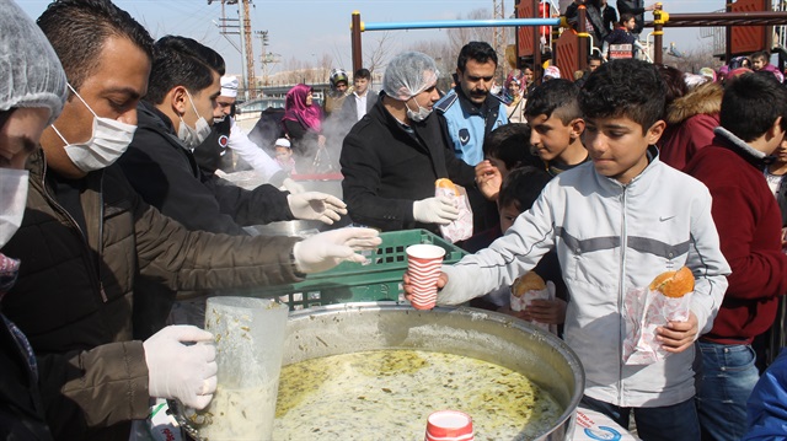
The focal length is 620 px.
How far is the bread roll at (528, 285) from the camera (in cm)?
246.1
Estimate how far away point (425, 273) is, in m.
1.90
